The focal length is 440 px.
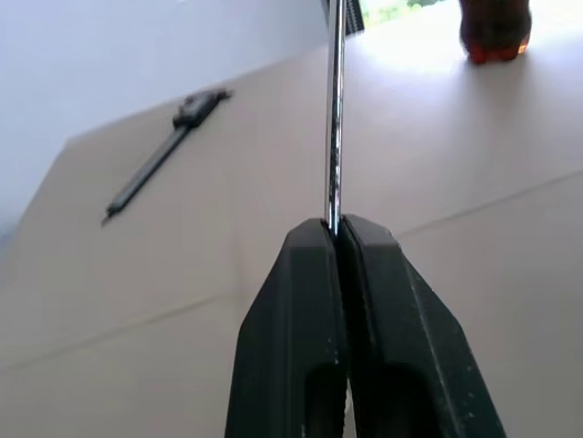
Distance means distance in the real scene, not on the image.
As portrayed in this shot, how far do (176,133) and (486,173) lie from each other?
0.998ft

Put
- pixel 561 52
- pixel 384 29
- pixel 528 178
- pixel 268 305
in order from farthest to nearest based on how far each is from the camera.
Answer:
pixel 384 29 > pixel 561 52 > pixel 528 178 > pixel 268 305

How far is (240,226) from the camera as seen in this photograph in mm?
291

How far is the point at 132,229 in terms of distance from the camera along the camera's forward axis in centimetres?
34.1

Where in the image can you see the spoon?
[334,80]

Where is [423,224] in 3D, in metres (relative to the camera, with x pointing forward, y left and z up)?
(0.238, -0.072, -0.003)

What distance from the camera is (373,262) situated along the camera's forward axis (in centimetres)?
7.2

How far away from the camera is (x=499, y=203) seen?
0.23 meters

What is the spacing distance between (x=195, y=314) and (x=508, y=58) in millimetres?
315

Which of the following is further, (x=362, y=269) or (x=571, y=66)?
(x=571, y=66)

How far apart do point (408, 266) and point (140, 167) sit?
1.264 ft

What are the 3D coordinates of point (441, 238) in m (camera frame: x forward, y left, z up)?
(0.226, -0.078, -0.010)

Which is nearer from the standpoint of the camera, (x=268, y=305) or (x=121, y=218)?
(x=268, y=305)

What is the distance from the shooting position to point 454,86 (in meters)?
0.35

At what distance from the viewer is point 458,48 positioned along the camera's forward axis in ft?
1.30

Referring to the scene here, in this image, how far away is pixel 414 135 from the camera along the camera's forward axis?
0.31 m

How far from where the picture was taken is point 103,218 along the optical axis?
14.55 inches

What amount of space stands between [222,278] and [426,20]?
375 millimetres
